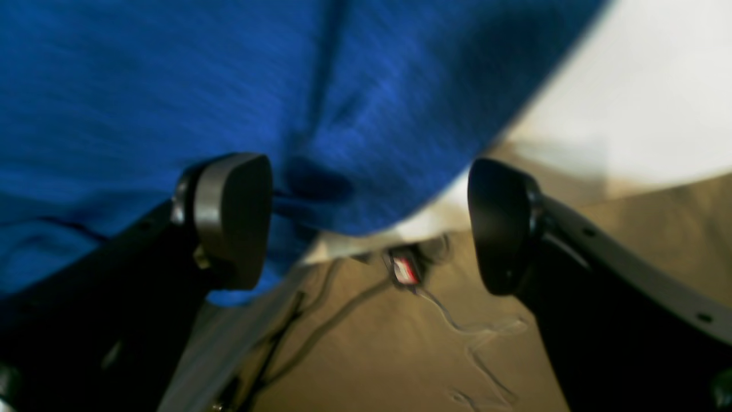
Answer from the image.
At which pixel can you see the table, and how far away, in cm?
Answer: x=657, y=86, 10.5 centimeters
